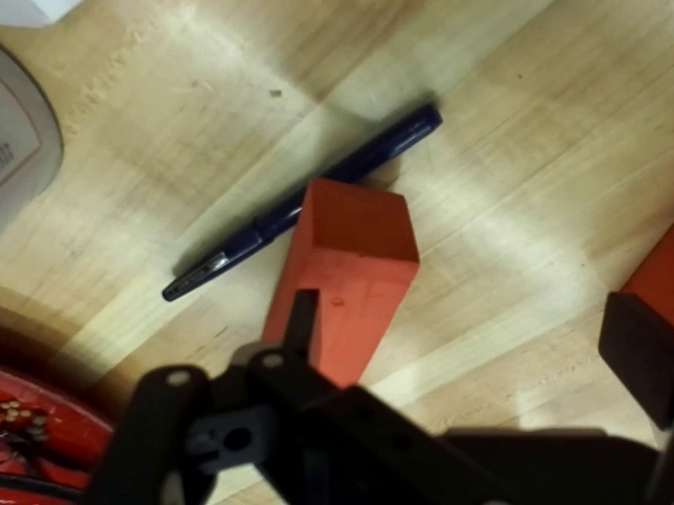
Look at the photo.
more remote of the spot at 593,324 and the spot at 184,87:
The spot at 593,324.
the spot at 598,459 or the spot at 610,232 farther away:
The spot at 610,232.
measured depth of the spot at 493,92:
0.18m.
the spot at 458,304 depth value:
0.24m.
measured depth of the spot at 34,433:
0.32m.
